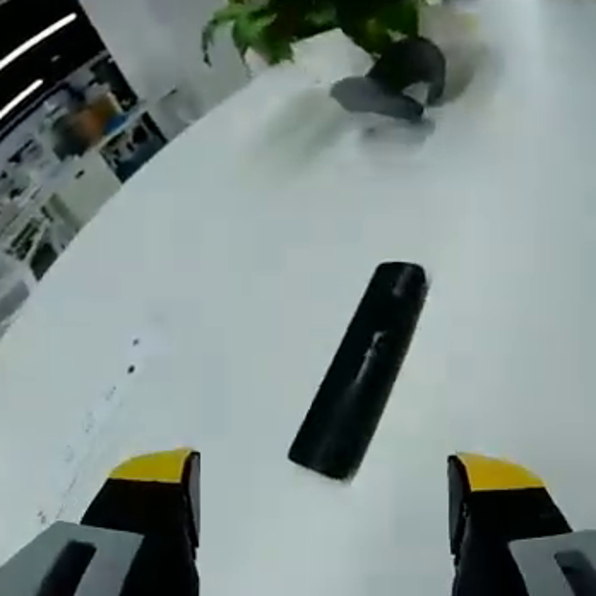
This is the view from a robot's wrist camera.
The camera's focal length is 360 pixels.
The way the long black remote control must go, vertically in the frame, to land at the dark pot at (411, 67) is up.
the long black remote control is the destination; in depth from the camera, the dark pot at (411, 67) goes closer
